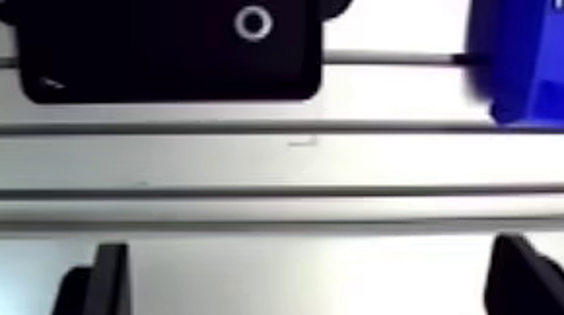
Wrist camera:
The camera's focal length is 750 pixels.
Q: depth of the blue bin at pixel 514,51
Answer in a sentence.
A: It's 19 in away.
Q: Calculate the distance from the slotted counter at pixel 197,158 to the blue bin at pixel 514,51. Answer in a sentence.
A: I'd say 9 in.
Q: Between the spot at 475,191 and the spot at 203,251, how far is it? Tell me briefly.
A: About 8 in, straight-line.
Q: the slotted counter at pixel 197,158 further than 11 in from cam
A: Yep
Q: Is the spot at 49,222 in excess of 50 in from the lens?
A: Nope
Q: If I'm looking through this camera, how far away is the spot at 475,191? Tell me briefly.
A: Depth: 22 in.
Q: How much distance separates the camera from the spot at 339,290? Tell me briefly.
A: About 22 in from the camera.
